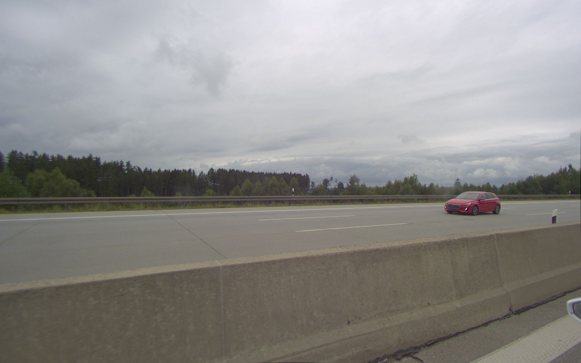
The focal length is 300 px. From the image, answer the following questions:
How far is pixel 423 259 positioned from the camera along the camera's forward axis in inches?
122

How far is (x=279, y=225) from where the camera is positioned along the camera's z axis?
39.1 feet

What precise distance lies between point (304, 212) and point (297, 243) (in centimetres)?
871

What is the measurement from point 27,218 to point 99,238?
6.58m

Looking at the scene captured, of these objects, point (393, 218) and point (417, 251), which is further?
point (393, 218)

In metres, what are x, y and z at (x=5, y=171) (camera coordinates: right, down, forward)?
(-32.53, -1.38, 33.78)

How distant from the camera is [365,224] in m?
12.7

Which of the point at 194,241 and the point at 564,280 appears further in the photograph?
the point at 194,241

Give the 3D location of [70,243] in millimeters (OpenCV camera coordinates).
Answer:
(-6013, 1558, 8065)

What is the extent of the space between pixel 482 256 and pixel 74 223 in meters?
13.2

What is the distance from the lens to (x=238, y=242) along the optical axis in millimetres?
8726

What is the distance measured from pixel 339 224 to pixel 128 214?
10093mm

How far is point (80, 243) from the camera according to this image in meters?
8.20

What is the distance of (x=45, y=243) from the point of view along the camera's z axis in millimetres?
8068

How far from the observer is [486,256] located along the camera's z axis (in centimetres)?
358

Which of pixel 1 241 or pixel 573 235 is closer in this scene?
pixel 573 235

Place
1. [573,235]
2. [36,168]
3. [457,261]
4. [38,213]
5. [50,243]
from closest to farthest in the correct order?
[457,261] → [573,235] → [50,243] → [38,213] → [36,168]

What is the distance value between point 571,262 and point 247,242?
7.03 metres

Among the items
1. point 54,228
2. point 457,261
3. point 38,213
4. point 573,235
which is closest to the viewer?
point 457,261

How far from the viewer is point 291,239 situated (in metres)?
9.25

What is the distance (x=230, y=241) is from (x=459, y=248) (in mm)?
6611

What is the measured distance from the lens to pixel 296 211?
17.4 meters

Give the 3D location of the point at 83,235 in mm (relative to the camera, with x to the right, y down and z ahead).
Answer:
(-6423, 1526, 9167)
